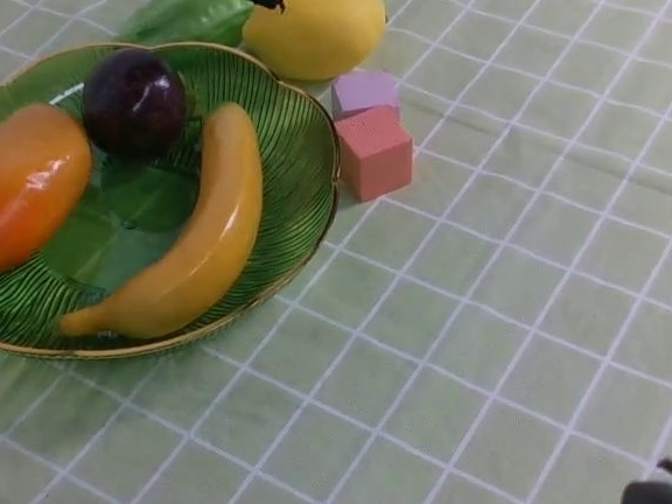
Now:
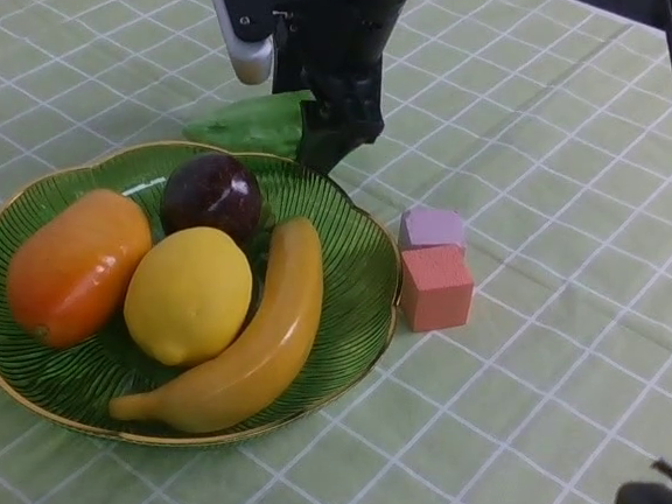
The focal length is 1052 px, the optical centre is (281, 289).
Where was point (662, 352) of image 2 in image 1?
[612, 180]
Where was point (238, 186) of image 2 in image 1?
[158, 80]
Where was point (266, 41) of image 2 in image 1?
moved
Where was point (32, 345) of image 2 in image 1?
out of view
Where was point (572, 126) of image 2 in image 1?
out of view
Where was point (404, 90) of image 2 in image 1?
out of view
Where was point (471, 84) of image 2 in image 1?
out of view
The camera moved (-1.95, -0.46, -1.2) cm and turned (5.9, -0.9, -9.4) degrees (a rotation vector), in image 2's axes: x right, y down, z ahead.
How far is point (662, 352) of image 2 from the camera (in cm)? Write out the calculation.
Same point in image 1: (612, 180)
Lens distortion: small
Without the rotation = (612, 180) rotated by (-5.9, 0.9, 9.4) degrees = (634, 345)
Shift in x = 634 − 662 = -28 px
Pixels from centre = 634 − 281 = 353 px
Depth = (focal length × move right − pixels from centre × move ahead) / shift = (1052 × (-1.95) − 353 × (-1.2)) / (-28) = (-2051.4 − (-423.6)) / (-28) = -1627.8 / (-28) = 58.1 cm
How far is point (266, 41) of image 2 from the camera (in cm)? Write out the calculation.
Same point in image 1: it moved, so can't triangulate
Depth by eye ≈ 59.0 cm
